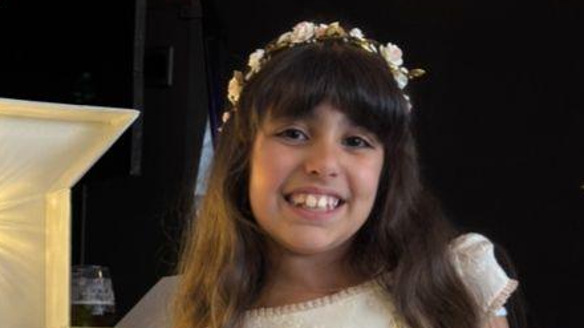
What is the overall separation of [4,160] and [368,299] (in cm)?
60

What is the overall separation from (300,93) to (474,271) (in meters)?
0.41

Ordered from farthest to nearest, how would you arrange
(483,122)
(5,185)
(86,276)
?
(483,122), (86,276), (5,185)

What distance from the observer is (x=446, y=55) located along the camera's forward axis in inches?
195

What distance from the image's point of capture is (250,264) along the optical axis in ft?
7.28

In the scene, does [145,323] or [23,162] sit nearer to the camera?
[23,162]

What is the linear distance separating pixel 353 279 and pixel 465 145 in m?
2.77

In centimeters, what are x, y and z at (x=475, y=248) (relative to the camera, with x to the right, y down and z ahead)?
(30, 14, 222)

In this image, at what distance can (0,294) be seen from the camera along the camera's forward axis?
200 centimetres

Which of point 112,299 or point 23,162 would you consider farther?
point 112,299

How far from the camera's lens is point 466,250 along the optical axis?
7.30ft

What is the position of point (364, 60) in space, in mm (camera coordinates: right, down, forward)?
(111, -158, 2123)

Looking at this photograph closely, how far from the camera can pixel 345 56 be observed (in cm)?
212

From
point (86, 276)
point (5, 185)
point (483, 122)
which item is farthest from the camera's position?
point (483, 122)

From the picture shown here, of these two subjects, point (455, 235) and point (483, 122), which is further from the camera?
point (483, 122)

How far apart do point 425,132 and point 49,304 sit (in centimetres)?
302

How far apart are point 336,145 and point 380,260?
248 millimetres

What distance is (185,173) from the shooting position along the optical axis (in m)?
4.64

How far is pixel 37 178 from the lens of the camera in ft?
6.73

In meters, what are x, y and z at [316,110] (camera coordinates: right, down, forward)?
(0.04, -0.08, 2.06)

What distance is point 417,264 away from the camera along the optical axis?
2.17m

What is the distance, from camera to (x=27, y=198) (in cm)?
204

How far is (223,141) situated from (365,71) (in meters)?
0.28
